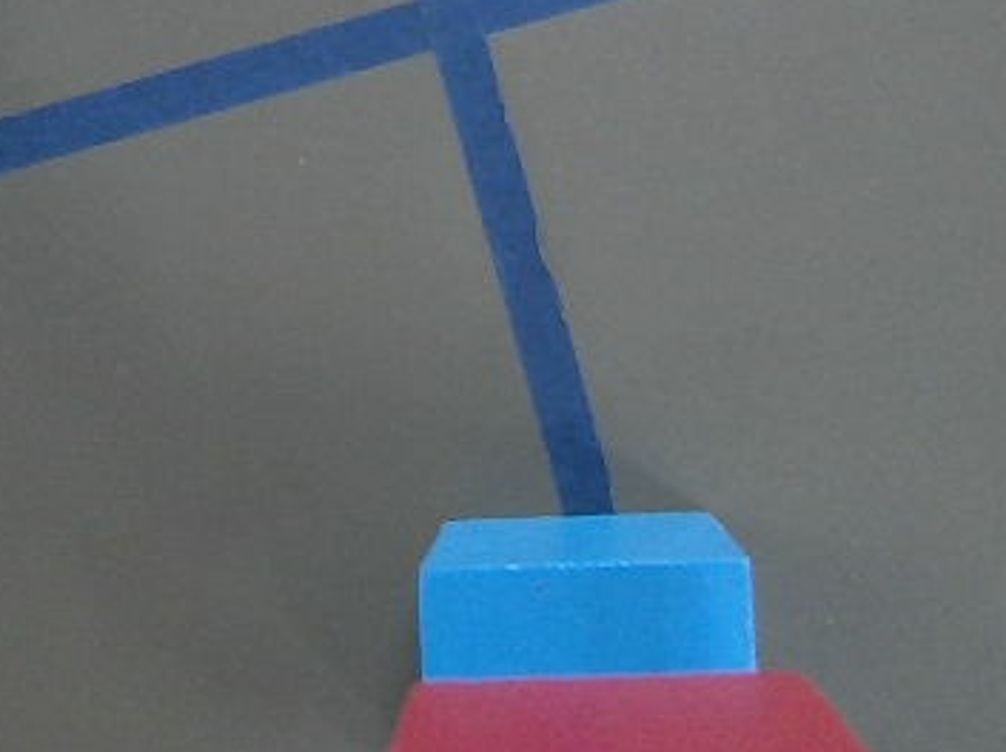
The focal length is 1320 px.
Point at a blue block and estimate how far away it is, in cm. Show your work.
Location: (625, 591)
Opposite edges: (419, 601), (750, 590)
Apparent size = sqrt((750 - 419)^2 + (601 - 590)^2) = 331 px
Physical size: about 4.9 cm
Distance = focal length * physical size / apparent size = 1320 * 4.9 / 331 = 19.5 cm
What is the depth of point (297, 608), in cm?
23.9
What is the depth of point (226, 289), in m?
0.244
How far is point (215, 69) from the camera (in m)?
0.248
